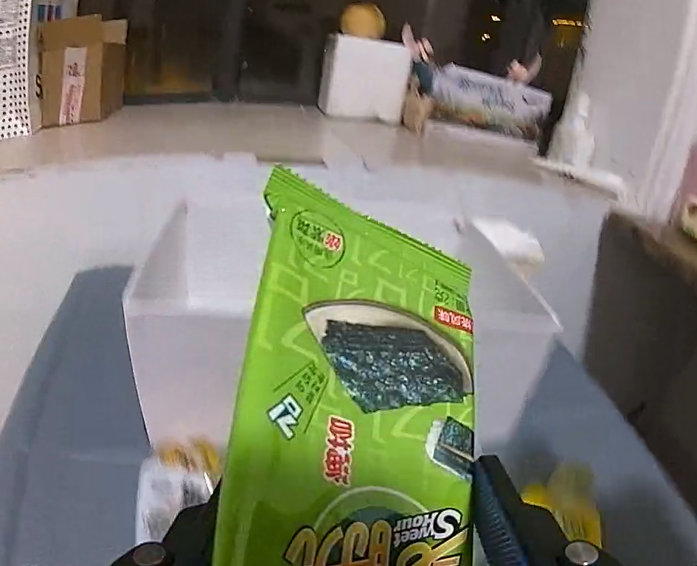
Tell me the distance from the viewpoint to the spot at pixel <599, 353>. approx. 92.8 centimeters
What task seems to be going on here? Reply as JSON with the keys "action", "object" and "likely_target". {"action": "picking up and placing", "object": "green snack packet", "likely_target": "open white box"}
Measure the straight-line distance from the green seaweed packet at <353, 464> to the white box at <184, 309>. approx. 17.9 centimeters
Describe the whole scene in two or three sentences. A gripper holds up a bright packet in front of an open white box on a blue-grey surface, with a few other small packaged items nearby. Behind it is a pale ledge with a cardboard box, a white block-shaped box with a round yellow object on top, and some other items. Dark windows run along the back.
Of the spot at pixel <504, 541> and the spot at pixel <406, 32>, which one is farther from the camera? the spot at pixel <406, 32>
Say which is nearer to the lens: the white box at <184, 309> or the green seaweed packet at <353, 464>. the green seaweed packet
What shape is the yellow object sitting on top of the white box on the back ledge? Round, like a ball.
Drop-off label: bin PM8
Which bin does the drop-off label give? The drop-off label gives bin PM8.
